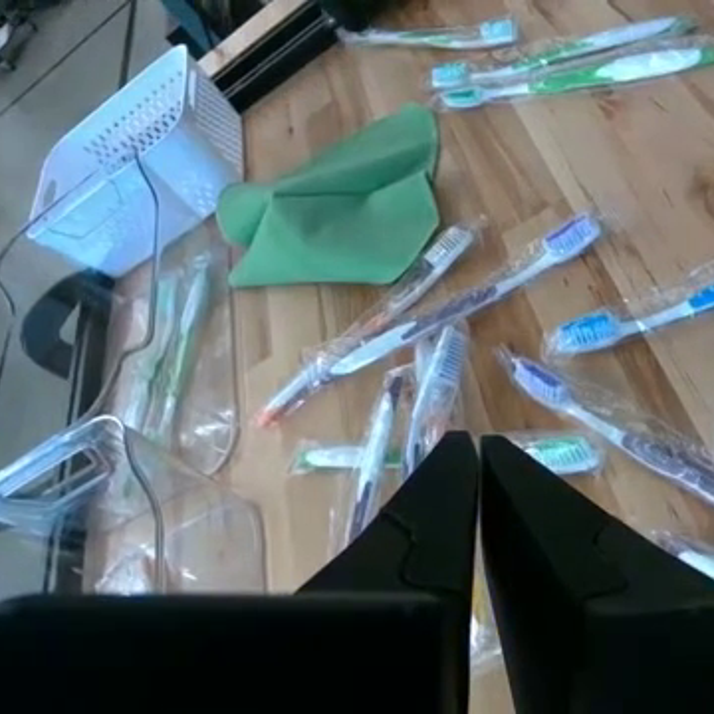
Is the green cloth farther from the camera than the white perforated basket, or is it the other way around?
Between the green cloth and the white perforated basket, the object deeper in the scene is the white perforated basket.
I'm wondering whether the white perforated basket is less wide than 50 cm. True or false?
true
